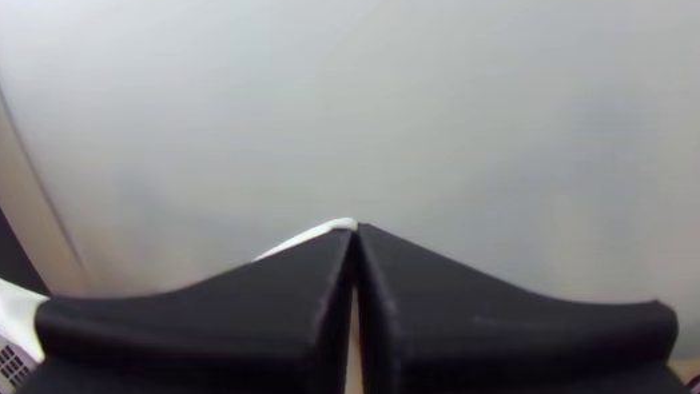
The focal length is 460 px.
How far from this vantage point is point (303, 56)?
0.577 m

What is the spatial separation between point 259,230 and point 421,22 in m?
0.453

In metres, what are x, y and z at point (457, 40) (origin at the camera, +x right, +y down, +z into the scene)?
(0.123, -0.175, 0.488)

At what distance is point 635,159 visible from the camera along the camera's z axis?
18.64 inches

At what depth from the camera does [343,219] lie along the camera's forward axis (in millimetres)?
677

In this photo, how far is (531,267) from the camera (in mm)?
608

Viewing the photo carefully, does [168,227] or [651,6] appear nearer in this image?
[651,6]

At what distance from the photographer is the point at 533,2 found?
1.415 ft

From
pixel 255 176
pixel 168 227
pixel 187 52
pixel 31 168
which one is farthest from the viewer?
pixel 31 168

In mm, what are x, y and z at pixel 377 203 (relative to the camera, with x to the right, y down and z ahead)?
(39, 10, 652)

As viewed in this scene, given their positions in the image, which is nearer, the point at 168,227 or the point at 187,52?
the point at 187,52

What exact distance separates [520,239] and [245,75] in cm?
44.7

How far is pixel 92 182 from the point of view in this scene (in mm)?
956

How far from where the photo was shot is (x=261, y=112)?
651mm

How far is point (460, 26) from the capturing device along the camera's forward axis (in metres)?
0.478

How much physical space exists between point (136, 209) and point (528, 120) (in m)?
0.796

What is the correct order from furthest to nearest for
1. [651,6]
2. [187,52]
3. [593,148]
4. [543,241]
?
[187,52], [543,241], [593,148], [651,6]

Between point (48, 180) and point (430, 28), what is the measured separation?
1104 millimetres

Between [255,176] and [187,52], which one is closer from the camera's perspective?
[187,52]

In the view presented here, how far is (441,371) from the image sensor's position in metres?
0.041

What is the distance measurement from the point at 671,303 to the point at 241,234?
721mm

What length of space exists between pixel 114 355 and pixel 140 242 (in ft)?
3.449

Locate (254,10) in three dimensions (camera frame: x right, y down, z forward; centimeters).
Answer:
(-13.0, -24.6, 56.8)
